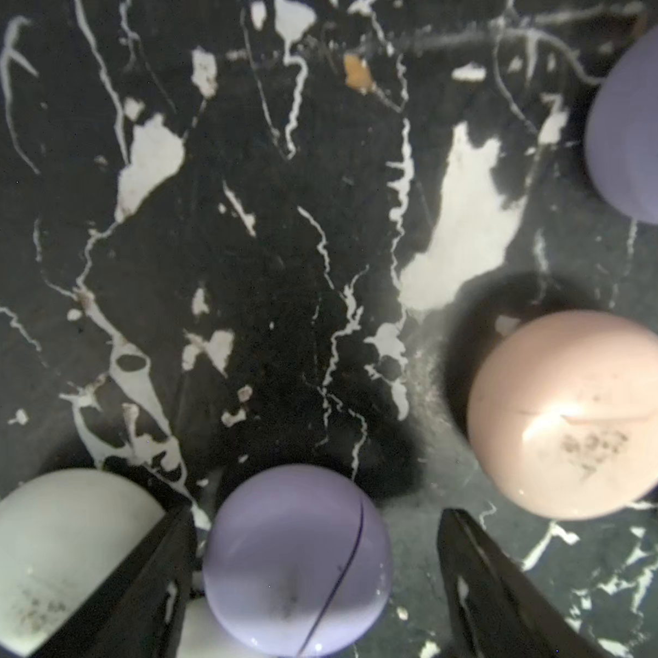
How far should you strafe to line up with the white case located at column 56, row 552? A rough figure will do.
left by 6 centimetres
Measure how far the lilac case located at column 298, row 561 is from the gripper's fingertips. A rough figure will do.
1 centimetre
